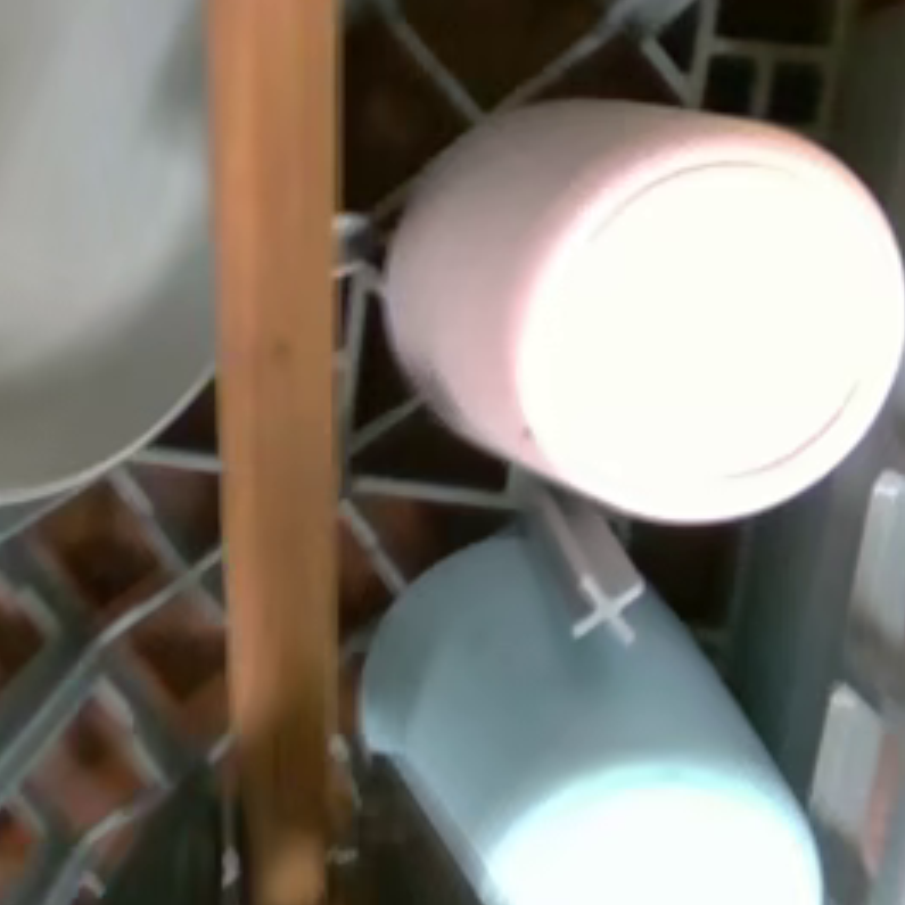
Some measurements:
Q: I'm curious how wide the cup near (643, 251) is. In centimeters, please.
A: 5.5 centimeters
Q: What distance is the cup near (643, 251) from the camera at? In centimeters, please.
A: 15.0 centimeters
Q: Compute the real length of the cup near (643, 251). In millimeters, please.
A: 86 millimeters
